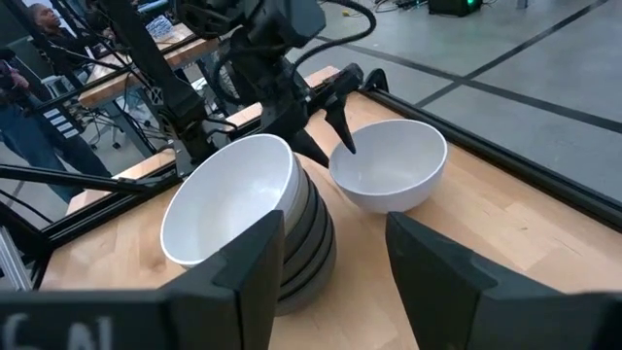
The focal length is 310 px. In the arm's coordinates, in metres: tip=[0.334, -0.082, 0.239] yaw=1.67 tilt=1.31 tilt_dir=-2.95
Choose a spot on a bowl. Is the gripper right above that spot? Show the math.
Bowl: at (385, 176)
Spot straight below the gripper: below the image
Gap right in the image: about 0.027 m
Gap up in the image: about 0.294 m
Image right, in the arm's axes = (cos(yaw), sin(yaw)) = (cos(1.67), sin(1.67)) = (-0.099, 0.995)
Image up, in the arm's axes = (-sin(yaw), cos(yaw)) = (-0.995, -0.099)
Move = gap right * image right + gap up * image up = 0.027 * (-0.099, 0.995) + 0.294 * (-0.995, -0.099) = (-0.295, -0.002) m
Target = tip + move = (0.334, -0.082) + (-0.295, -0.002) = (0.039, -0.084) m
Distance to move = sqrt((-0.295)^2 + (-0.002)^2) = 0.295 m
Lined up (within 0.02 m)? 0.295 >= 0.02, so no
